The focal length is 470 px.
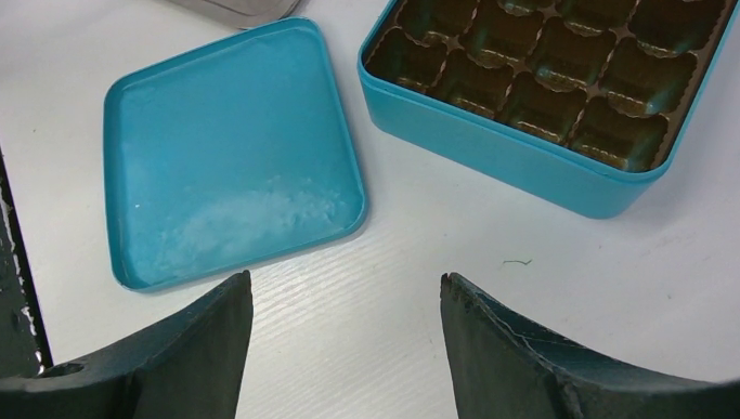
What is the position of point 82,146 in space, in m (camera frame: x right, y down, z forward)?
(-0.234, -0.051, 0.372)

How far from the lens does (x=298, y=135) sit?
34.3 cm

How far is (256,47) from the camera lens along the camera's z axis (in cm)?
37.7

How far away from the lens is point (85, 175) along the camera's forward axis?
1.188ft

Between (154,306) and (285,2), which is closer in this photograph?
(154,306)

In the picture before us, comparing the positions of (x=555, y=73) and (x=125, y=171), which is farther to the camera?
(x=125, y=171)

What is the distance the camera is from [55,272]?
336mm

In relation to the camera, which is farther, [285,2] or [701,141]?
[285,2]

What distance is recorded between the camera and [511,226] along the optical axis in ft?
0.98

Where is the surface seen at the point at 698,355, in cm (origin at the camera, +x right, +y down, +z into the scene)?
(18.0, 8.0, 25.9)

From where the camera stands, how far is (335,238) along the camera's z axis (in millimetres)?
310

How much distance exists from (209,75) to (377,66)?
0.507 ft

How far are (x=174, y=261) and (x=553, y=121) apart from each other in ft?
0.88

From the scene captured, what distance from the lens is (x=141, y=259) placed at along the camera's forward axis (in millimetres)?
326

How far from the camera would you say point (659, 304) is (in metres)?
0.27

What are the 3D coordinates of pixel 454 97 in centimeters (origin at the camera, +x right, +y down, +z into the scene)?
(5.3, -7.1, 30.3)

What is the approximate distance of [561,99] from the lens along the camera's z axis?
282 mm

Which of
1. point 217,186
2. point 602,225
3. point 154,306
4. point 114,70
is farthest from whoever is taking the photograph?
point 114,70

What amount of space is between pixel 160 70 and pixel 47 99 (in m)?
0.11

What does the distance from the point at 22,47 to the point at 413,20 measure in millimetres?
368

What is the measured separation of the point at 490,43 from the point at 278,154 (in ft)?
0.53

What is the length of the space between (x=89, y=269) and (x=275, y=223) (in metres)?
0.15

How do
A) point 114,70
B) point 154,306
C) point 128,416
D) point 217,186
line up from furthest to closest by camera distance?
point 114,70 → point 217,186 → point 154,306 → point 128,416
